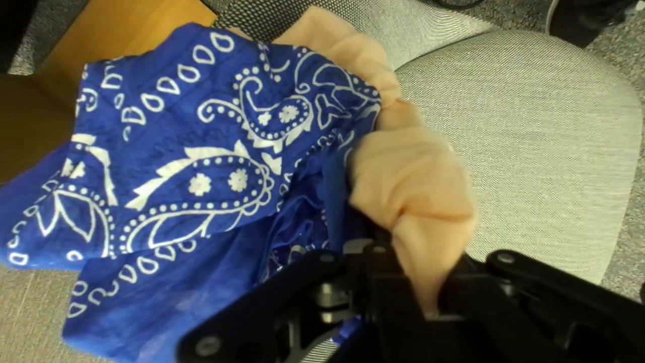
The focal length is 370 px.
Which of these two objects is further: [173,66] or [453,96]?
[453,96]

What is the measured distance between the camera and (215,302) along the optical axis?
16.5 centimetres

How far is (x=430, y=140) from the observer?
0.157 metres

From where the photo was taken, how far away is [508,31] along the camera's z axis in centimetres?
50.3

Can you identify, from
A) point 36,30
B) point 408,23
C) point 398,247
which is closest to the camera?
point 398,247

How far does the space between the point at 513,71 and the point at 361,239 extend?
0.460m

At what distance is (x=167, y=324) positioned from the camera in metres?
0.159

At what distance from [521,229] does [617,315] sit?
1.657 feet

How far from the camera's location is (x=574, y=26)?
0.931 m

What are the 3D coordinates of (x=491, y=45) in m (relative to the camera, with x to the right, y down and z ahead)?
(0.226, -0.188, 0.500)

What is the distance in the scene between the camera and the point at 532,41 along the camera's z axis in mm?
495

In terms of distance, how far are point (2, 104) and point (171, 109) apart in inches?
40.93

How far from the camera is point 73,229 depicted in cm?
14.9

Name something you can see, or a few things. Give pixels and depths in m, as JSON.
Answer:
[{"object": "peach shirt", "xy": [423, 171], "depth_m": 0.149}, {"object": "bandana", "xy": [211, 146], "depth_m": 0.160}]

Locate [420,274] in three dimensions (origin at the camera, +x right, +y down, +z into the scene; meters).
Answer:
(0.033, 0.031, 0.125)

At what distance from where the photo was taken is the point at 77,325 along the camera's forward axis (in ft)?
0.499

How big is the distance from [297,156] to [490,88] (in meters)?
0.430

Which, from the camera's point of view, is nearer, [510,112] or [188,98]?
[188,98]
